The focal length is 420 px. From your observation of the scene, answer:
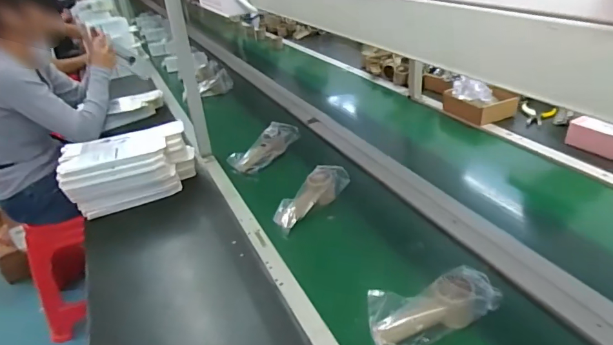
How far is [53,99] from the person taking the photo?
1.248 meters

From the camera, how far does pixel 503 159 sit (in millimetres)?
1374

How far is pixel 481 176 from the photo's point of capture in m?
1.400

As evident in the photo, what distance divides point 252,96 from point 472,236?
1.009 metres

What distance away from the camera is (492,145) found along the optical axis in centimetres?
138.9

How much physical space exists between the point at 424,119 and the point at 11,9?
4.390ft

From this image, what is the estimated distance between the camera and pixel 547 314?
63.9 centimetres

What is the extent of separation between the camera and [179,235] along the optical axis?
887 millimetres

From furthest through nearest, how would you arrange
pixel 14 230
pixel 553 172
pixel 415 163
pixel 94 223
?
pixel 14 230 → pixel 415 163 → pixel 553 172 → pixel 94 223

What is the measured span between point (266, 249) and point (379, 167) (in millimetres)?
368

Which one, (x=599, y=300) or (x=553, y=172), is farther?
(x=553, y=172)

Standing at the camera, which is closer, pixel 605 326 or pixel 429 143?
pixel 605 326

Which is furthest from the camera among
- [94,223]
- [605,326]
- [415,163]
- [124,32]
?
[124,32]

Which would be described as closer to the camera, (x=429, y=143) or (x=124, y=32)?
(x=429, y=143)

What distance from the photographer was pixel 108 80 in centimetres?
136.1

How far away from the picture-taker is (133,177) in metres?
0.937

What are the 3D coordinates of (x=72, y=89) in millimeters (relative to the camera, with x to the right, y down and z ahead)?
(-825, -292, 1497)

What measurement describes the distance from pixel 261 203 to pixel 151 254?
26.0cm

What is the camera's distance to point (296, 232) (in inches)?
34.40

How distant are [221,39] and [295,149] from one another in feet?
6.255

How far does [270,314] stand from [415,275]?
266 mm

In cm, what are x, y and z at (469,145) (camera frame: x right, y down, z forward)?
(53.9, -8.9, 140.4)

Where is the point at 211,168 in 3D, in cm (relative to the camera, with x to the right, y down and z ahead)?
(-24.7, -1.1, 111.0)
